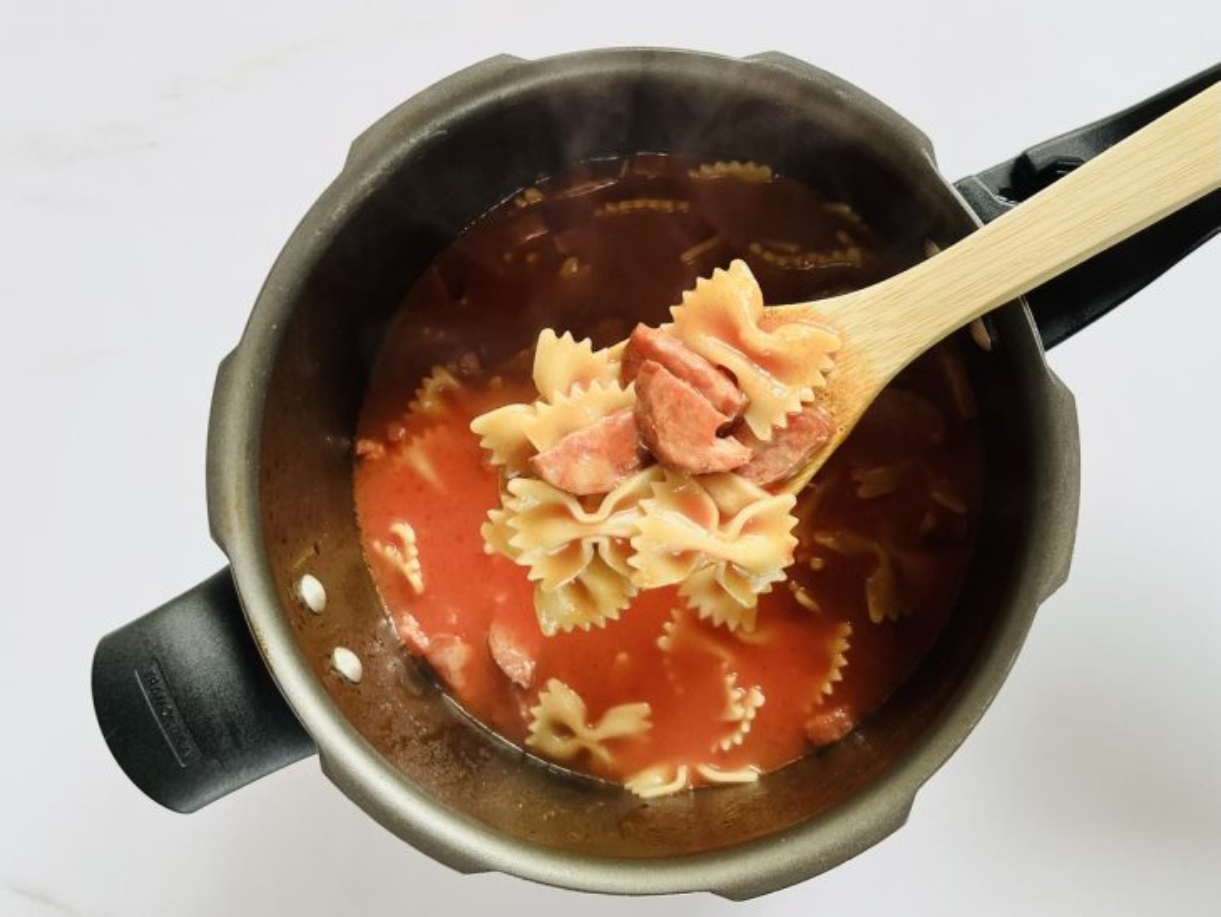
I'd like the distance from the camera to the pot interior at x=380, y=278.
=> 51.3 centimetres
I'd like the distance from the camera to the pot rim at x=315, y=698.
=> 45.2 centimetres
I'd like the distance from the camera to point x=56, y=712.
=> 56.7 centimetres
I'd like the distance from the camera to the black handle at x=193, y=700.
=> 44.3 centimetres
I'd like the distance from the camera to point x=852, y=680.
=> 51.7 centimetres
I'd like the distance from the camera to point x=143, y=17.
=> 57.9 centimetres
